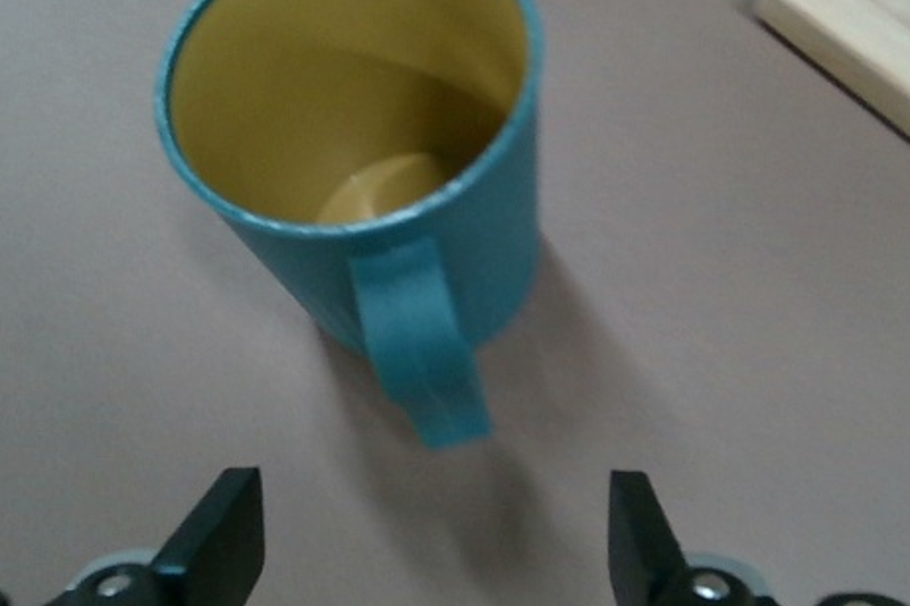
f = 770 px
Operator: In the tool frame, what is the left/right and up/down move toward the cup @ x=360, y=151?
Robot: Left by 2.9 centimetres, up by 8.3 centimetres.
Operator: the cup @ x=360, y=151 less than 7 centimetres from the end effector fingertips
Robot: No.
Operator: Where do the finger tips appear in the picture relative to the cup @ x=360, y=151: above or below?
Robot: Below.
